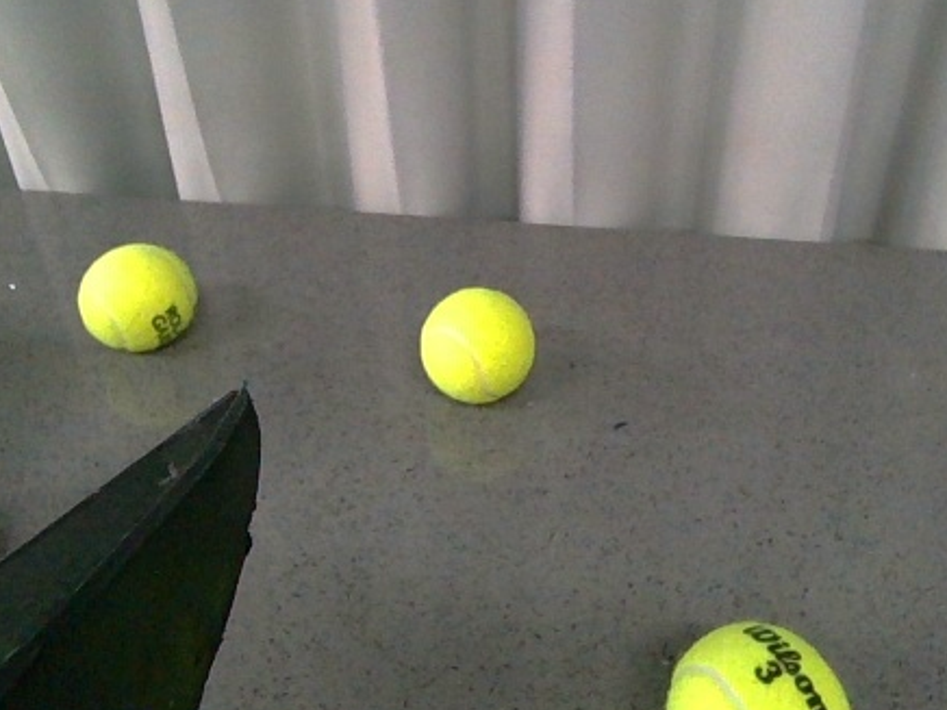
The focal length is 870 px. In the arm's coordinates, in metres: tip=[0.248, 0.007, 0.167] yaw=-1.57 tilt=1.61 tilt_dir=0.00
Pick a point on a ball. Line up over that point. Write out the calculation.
Ball: at (756, 685)
Where the gripper would land: below the image
Offset right in the image ≈ 0.064 m
Offset up in the image ≈ 0.113 m
Image right, in the arm's axes = (cos(yaw), sin(yaw)) = (cos(-1.57), sin(-1.57)) = (0.001, -1.000)
Image up, in the arm's axes = (-sin(yaw), cos(yaw)) = (1.000, 0.001)
Move = offset right × image right + offset up × image up = 0.064 × (0.001, -1.000) + 0.113 × (1.000, 0.001) = (0.113, -0.064) m
Goal = tip + move = (0.248, 0.007) + (0.113, -0.064) = (0.361, -0.057) m
Distance to move = √(0.113² + (-0.064)²) = 0.130 m
Lined up already (within 0.02 m)? 0.130 ≥ 0.02, so no
